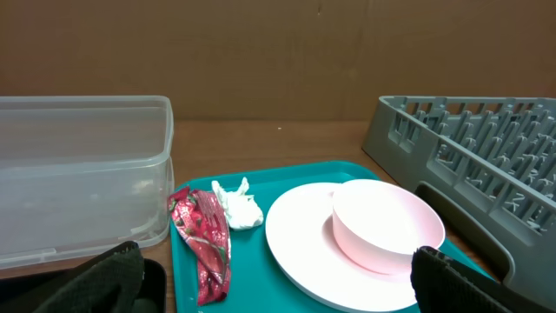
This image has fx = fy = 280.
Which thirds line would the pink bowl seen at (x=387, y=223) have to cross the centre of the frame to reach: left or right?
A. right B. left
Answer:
B
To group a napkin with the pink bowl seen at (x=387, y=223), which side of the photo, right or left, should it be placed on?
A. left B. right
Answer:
B
